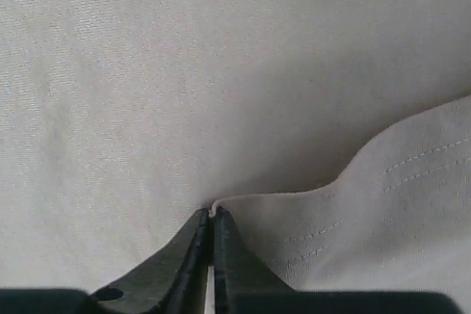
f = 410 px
lateral correction for the beige cloth at <97, 79>: left: 1.5in
the beige cloth at <97, 79> approach depth from the fingertips: 1.0in
